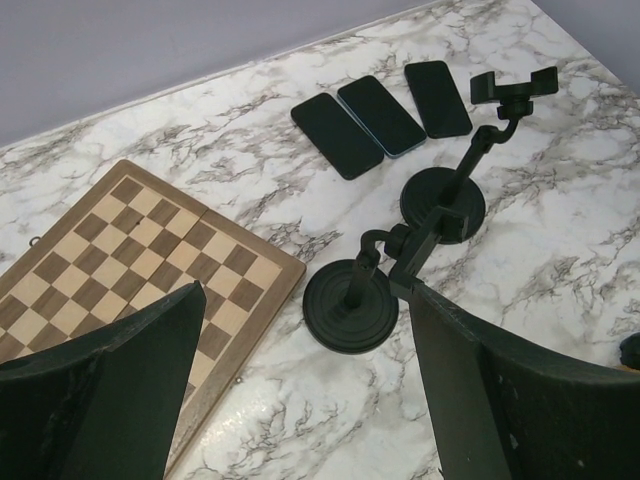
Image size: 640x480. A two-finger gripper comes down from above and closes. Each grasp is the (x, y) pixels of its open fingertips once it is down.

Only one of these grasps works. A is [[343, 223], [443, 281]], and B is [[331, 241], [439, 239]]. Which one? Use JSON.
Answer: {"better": "A", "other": "finger_hits_object"}

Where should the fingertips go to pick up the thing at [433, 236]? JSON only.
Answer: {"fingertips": [[359, 222], [430, 279]]}

